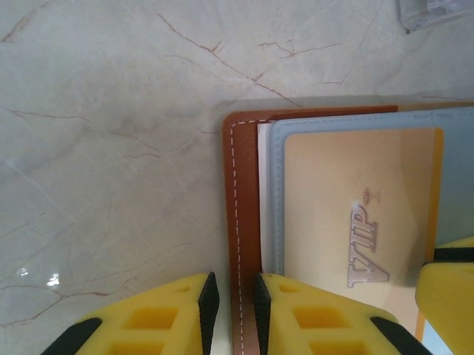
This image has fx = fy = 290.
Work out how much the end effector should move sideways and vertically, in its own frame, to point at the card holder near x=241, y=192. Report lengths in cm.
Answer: 0.2 to the right / 3.0 up
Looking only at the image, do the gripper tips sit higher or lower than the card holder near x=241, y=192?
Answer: lower
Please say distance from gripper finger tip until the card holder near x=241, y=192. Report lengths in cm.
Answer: 3.1
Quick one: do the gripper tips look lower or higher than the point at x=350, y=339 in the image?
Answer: higher
